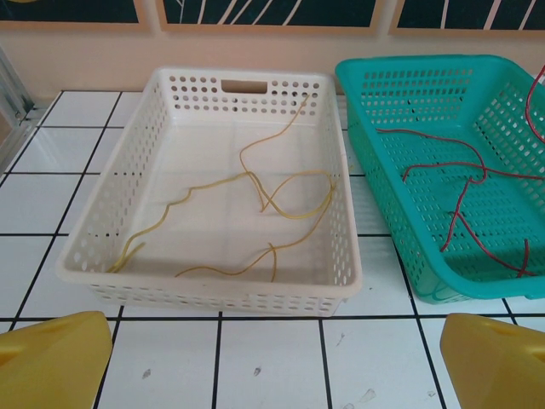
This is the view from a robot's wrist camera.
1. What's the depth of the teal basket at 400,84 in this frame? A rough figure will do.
roughly 485 mm
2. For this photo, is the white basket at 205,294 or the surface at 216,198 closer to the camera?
the white basket at 205,294
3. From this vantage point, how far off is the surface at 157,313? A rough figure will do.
roughly 334 mm
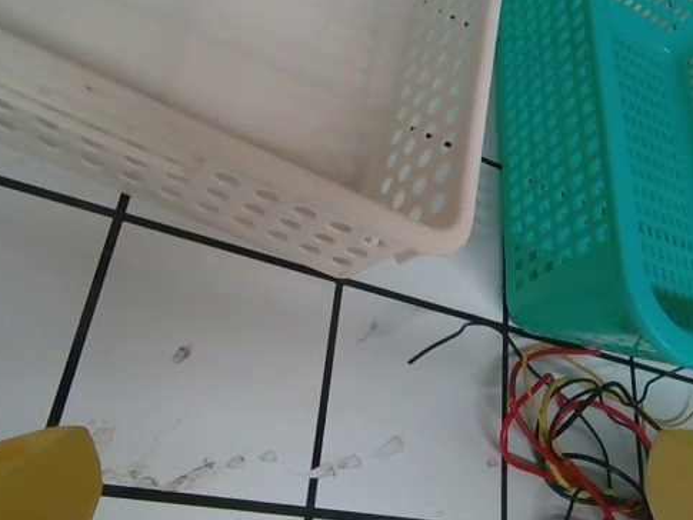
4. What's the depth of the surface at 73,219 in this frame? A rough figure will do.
roughly 221 mm
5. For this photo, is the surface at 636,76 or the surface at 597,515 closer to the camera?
the surface at 597,515
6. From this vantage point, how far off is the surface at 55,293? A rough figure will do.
roughly 210 mm
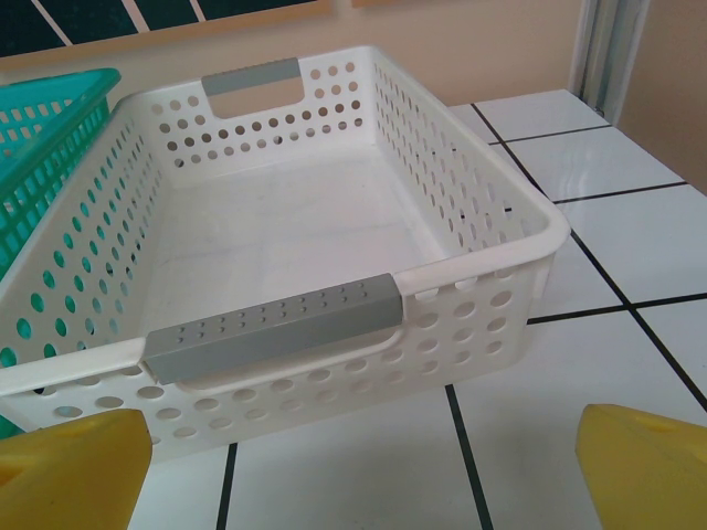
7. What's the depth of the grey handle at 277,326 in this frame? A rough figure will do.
roughly 133 mm
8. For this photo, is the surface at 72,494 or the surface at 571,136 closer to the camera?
the surface at 72,494
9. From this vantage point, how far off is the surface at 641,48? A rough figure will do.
roughly 397 mm
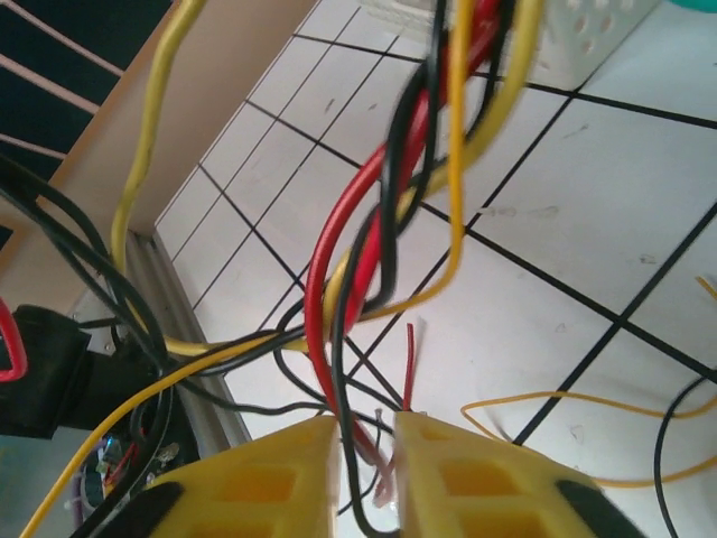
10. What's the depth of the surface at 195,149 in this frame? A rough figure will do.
roughly 611 mm
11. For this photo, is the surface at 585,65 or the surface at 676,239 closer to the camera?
the surface at 676,239
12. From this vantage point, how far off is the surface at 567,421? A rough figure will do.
roughly 191 mm
